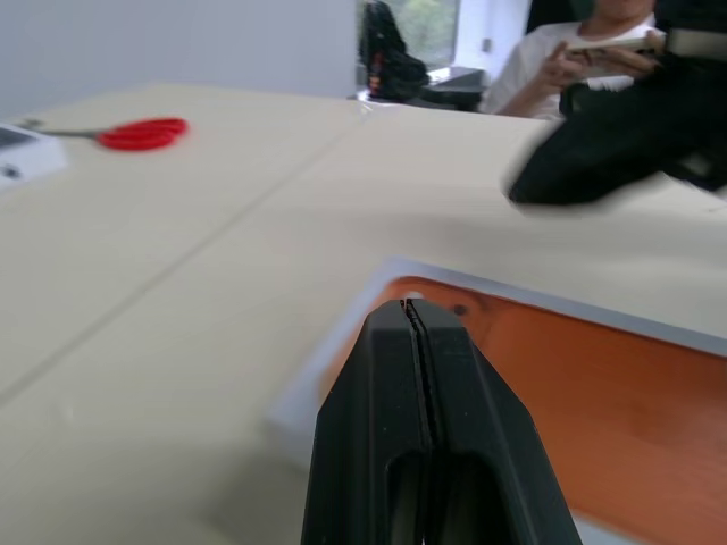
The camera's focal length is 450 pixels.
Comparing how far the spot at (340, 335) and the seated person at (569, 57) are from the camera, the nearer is the spot at (340, 335).
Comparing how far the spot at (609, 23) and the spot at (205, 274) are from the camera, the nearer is the spot at (205, 274).
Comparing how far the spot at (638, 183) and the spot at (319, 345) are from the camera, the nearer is the spot at (638, 183).
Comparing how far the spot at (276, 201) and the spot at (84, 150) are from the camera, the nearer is the spot at (276, 201).
